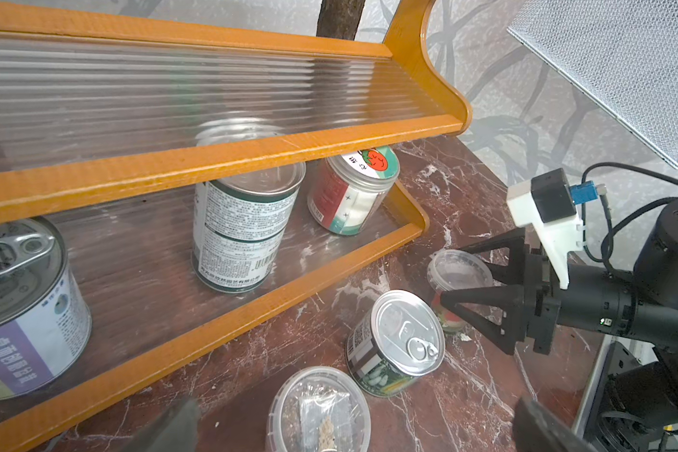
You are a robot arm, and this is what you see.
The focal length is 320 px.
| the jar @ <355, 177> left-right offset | 4 millimetres right. |
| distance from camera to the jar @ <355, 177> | 329 millimetres. |
